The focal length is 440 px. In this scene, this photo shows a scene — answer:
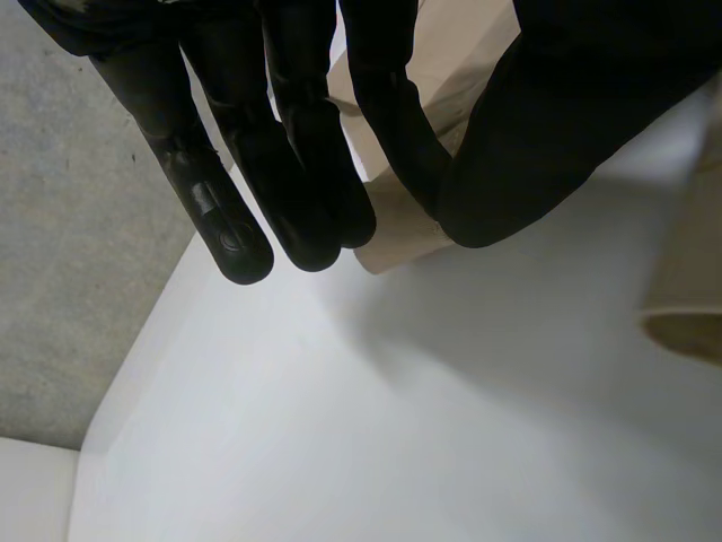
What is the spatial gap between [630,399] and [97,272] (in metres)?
0.564

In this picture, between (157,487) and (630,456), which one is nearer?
(630,456)

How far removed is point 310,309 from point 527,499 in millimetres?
145

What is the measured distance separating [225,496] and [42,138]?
0.446 m

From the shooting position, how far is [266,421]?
0.212m

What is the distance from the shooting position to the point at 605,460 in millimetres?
98

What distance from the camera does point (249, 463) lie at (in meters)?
0.207

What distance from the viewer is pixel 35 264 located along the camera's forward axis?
491 mm

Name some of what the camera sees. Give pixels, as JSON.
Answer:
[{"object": "shorts", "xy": [395, 243]}]

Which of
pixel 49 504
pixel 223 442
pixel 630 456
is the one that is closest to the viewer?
pixel 630 456

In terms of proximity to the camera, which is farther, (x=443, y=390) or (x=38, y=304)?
(x=38, y=304)

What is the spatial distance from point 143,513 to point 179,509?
2.61 inches

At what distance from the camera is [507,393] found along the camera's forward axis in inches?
4.80

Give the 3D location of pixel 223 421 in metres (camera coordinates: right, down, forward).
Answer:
(-0.078, 0.083, 0.249)

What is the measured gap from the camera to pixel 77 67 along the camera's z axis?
460 millimetres

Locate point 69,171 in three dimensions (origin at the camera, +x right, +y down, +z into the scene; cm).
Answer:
(-32.1, -11.4, 48.1)

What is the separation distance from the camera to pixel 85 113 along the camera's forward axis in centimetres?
47.4

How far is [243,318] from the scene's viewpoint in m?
0.299
